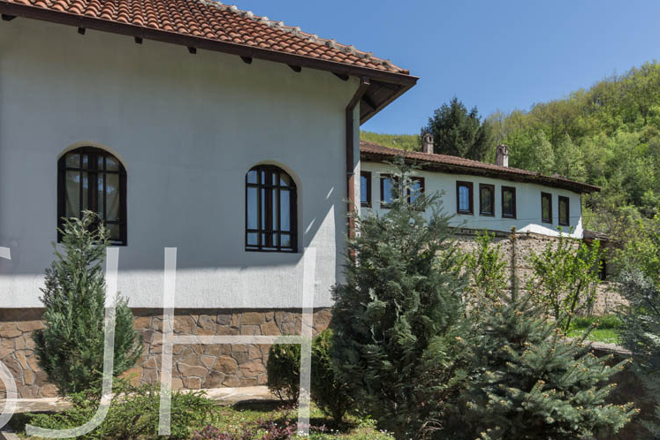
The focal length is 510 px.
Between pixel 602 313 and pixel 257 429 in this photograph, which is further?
pixel 602 313

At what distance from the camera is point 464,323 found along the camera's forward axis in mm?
4994

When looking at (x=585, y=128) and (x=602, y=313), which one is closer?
(x=602, y=313)

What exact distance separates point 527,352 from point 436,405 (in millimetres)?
1683

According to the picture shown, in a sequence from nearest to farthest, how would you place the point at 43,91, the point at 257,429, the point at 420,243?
the point at 257,429
the point at 420,243
the point at 43,91

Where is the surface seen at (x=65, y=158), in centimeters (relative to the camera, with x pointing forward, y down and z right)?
(775, -94, -405)

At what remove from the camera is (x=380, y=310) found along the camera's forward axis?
4.89 m

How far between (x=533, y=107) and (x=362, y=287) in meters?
58.8

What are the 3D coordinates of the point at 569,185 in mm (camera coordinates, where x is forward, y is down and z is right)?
(26358, -1725, 12211)

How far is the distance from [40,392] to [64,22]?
527 centimetres

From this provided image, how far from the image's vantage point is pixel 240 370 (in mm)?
8411

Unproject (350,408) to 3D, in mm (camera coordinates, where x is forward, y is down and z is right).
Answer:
(6383, 2384, 255)

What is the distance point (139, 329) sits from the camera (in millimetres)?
7771

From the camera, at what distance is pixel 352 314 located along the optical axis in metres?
5.20

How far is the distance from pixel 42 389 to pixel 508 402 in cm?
670

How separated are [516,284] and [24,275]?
21.5 feet

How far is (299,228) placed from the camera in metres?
9.00

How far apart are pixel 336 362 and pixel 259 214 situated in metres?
4.33

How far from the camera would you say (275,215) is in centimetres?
909

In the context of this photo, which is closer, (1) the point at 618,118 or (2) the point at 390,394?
(2) the point at 390,394

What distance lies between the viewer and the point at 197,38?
774 centimetres

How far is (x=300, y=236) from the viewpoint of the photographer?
8.99 m

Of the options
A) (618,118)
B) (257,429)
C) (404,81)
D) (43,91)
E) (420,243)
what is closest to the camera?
(257,429)
